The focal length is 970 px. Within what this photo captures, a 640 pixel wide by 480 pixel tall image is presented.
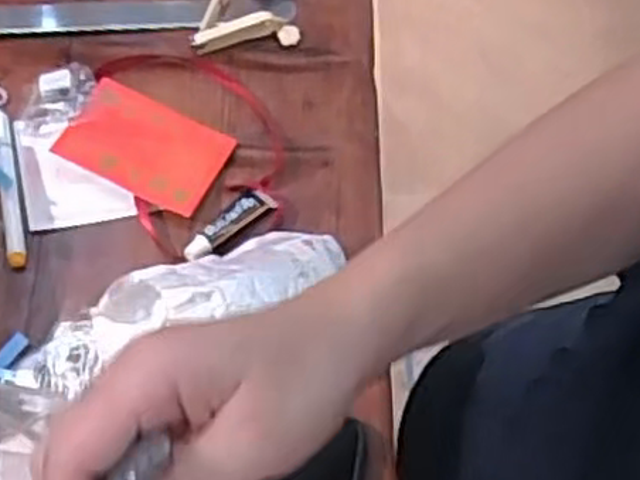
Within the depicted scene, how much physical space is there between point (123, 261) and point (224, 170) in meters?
0.101

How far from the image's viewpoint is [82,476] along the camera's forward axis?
0.296 meters

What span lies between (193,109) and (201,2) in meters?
0.096

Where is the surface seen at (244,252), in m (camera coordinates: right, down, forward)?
(-0.051, 0.009, 0.648)

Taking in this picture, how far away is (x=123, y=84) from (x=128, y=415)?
0.471 m

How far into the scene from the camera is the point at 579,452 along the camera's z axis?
1.594 feet

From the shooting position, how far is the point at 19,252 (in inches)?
25.85

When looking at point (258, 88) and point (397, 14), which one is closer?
point (258, 88)

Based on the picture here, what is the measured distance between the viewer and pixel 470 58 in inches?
74.34

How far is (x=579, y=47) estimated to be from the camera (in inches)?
76.27

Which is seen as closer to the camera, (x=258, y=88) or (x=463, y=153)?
(x=258, y=88)

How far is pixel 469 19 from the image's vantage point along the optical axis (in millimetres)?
1916

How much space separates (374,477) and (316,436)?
0.297 meters

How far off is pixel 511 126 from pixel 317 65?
3.710 feet

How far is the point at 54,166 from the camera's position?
2.235 ft

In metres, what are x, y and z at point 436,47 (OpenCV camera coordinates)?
(0.222, -0.369, 1.883)

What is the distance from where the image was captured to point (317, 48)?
77.3 cm

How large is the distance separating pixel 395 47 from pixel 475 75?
0.160m

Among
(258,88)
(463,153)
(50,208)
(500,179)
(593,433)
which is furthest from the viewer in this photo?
(463,153)

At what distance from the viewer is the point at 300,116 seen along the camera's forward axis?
0.740 meters

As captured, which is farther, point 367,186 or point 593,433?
point 367,186

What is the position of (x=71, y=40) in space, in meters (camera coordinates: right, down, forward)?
(-0.196, -0.158, 0.748)

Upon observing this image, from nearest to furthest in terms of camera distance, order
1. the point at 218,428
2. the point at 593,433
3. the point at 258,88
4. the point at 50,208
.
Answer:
the point at 218,428 → the point at 593,433 → the point at 50,208 → the point at 258,88
